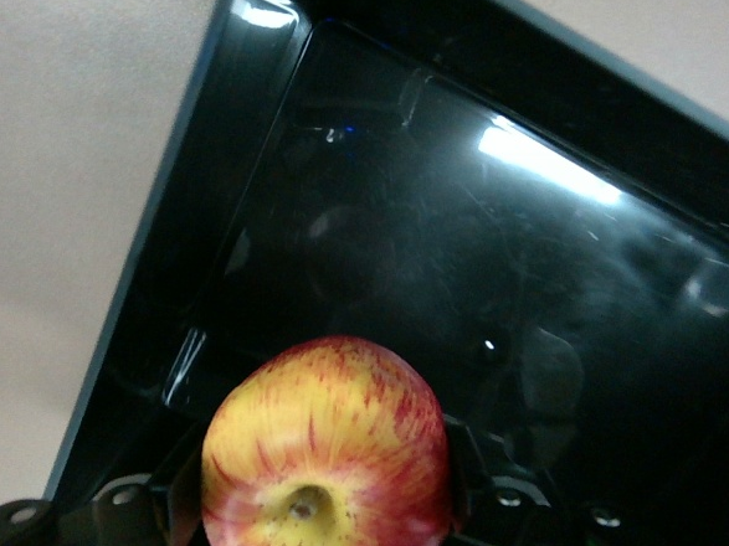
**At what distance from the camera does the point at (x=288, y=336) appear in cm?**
Around 25.7 centimeters.

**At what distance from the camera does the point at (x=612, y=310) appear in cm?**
Around 25.4 centimeters.

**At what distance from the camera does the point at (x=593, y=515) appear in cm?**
Around 10.3 centimeters.

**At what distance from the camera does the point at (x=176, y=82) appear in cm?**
Around 21.9 centimeters.

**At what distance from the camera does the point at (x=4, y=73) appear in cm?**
Around 21.7 centimeters.

